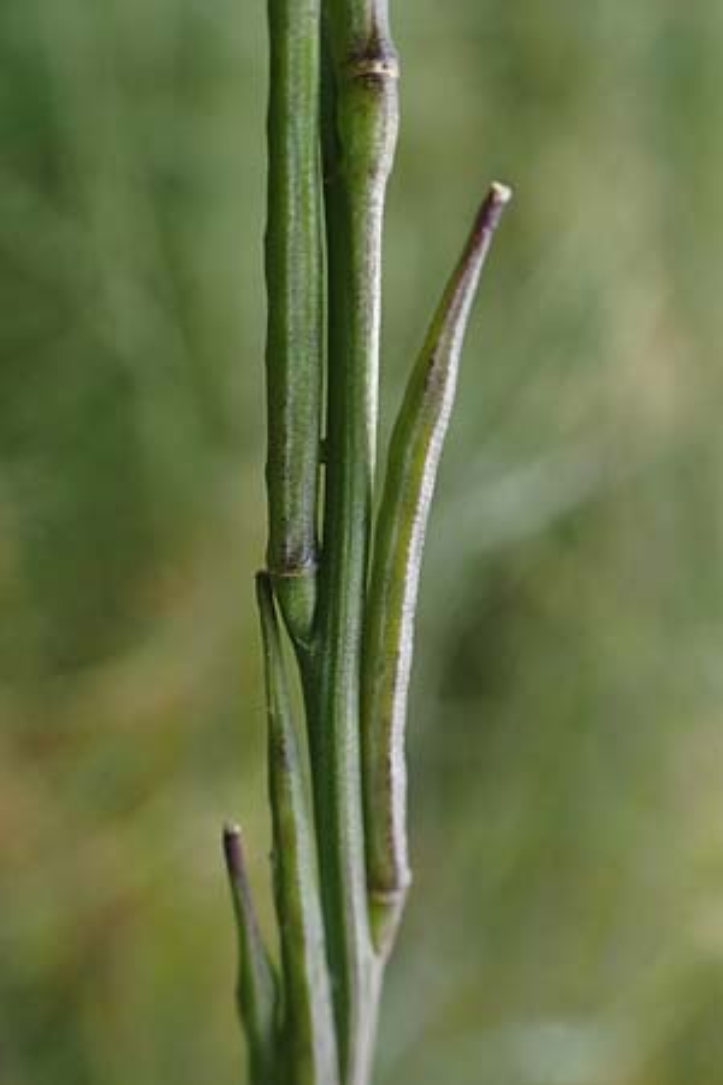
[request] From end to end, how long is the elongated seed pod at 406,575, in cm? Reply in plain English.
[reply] Looks like 2.6 centimetres.
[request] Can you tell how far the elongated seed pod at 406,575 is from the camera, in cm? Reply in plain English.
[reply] It's roughly 7.9 centimetres from the lens.
